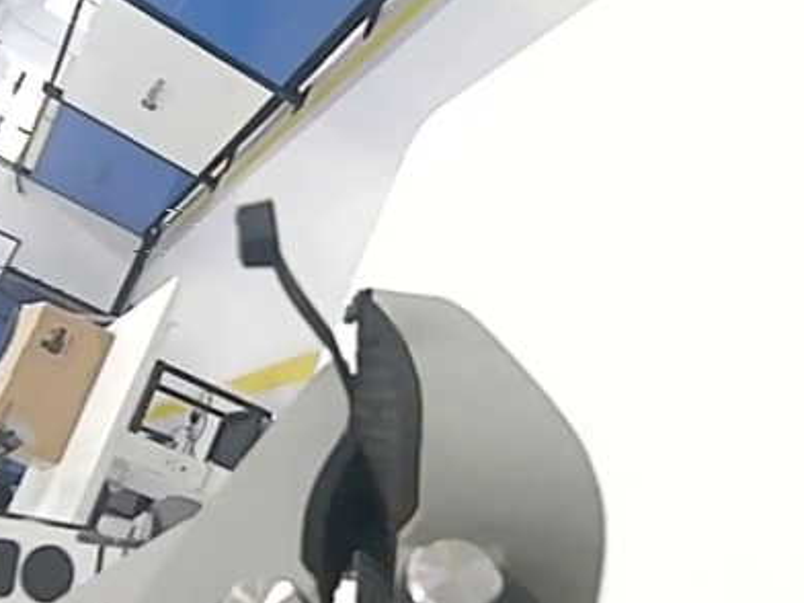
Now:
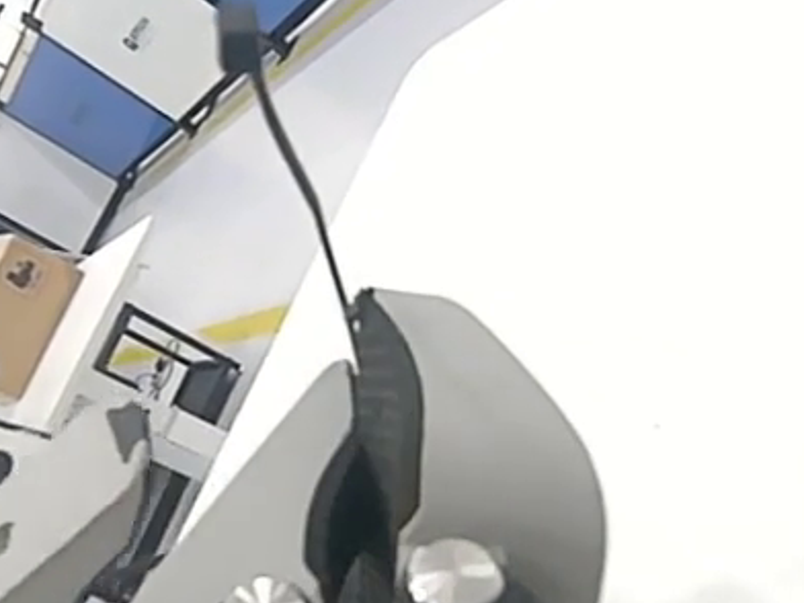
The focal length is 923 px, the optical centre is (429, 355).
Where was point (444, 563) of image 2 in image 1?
moved
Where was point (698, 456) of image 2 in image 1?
[717, 497]
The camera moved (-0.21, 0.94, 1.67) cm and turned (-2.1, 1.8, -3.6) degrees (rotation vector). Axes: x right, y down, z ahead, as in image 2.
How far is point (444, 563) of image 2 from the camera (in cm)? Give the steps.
In image 1: it moved, so can't triangulate
Depth by eye ≈ 8.9 cm
